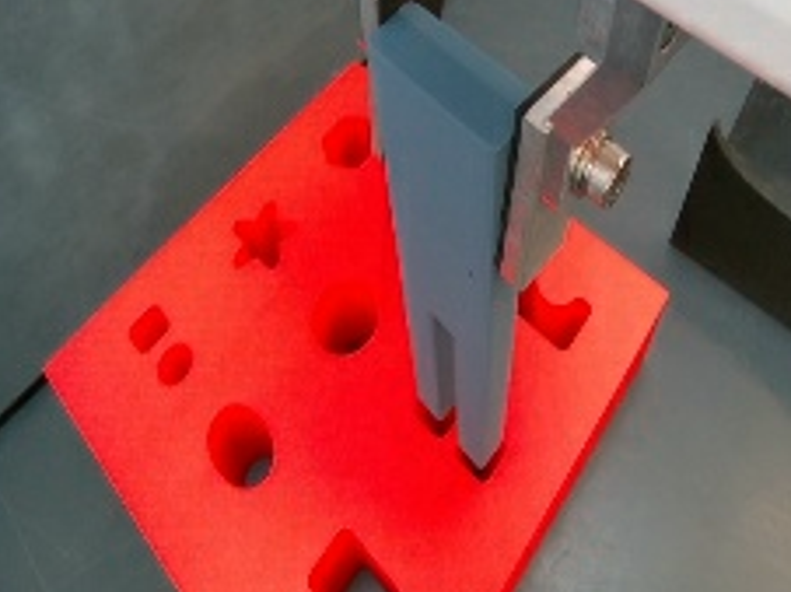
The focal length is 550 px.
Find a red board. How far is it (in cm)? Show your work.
Position in the image: (271, 324)
Opposite edges: (140, 274), (528, 557)
Apparent size = √((528 - 140)² + (557 - 274)²) = 480 px
Physical size ≈ 23.1 cm
Distance from the camera = focal length · physical size / apparent size = 550 · 23.1 / 480 = 26.5 cm
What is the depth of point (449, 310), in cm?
16.7
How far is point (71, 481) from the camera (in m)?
0.306
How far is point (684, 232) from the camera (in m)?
0.333
